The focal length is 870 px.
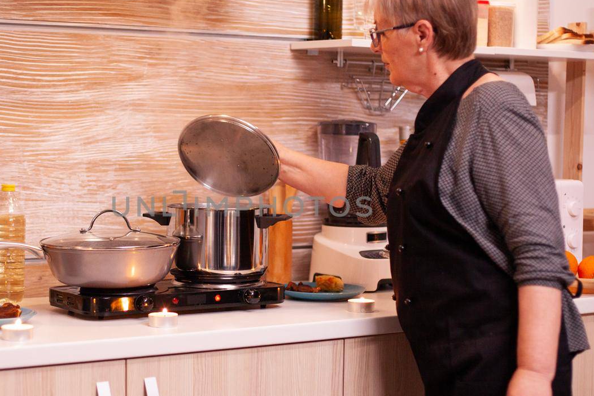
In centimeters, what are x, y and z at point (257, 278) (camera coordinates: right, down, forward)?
(-9, 19, 206)

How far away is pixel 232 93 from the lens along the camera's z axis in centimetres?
239

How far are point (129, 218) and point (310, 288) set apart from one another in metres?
0.51

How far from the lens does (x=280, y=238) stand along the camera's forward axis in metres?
2.30

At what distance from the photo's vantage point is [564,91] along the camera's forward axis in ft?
9.68

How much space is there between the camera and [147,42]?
2.25 meters

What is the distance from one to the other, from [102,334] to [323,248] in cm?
83

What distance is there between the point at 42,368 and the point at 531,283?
91 centimetres

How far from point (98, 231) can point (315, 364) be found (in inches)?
27.1

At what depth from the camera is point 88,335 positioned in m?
1.69

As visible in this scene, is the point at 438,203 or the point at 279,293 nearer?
the point at 438,203

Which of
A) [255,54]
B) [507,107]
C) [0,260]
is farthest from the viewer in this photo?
[255,54]

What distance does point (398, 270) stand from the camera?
1808 mm

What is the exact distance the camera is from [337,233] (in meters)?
2.36

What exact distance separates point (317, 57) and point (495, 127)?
1.01 meters

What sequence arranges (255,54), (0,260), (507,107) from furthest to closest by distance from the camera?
(255,54)
(0,260)
(507,107)

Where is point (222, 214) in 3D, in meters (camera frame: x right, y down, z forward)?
(-0.17, 0.04, 2.01)

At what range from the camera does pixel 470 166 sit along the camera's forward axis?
161cm

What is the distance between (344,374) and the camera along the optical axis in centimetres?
194

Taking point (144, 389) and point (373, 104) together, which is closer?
point (144, 389)

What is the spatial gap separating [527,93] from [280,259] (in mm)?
1004

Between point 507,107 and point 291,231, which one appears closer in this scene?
point 507,107

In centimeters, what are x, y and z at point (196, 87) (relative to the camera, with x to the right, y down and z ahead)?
(-27, -30, 233)
